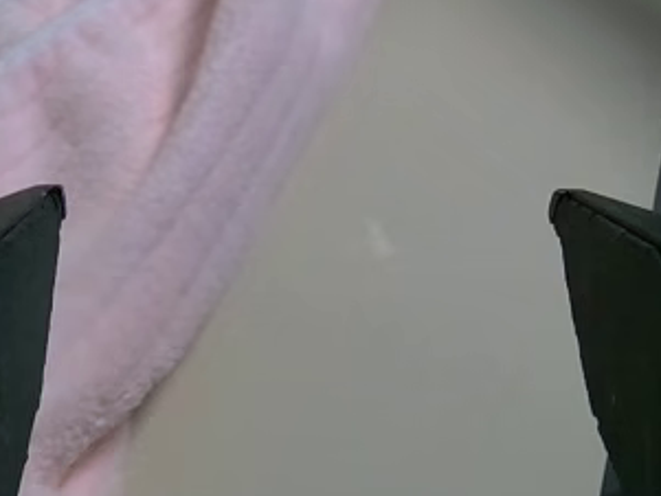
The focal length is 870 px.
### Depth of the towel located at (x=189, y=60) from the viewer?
Depth: 259 millimetres.

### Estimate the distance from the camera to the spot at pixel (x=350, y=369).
I'd say 225 millimetres.

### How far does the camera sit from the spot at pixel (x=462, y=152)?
About 280 millimetres from the camera.

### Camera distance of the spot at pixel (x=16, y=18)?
I'd estimate 264 millimetres.

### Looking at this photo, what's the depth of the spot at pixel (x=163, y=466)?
Around 200 millimetres.

